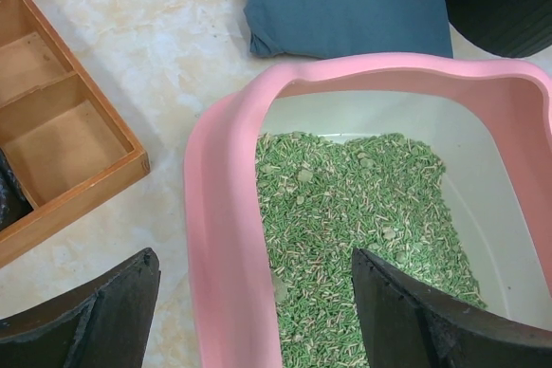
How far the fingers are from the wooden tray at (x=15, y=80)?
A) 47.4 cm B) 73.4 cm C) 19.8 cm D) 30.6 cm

D

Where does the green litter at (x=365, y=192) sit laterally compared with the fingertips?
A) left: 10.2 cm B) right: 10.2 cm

B

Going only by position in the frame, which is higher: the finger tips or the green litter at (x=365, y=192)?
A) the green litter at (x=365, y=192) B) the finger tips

A

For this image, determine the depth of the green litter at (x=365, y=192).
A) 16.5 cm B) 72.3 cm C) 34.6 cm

C

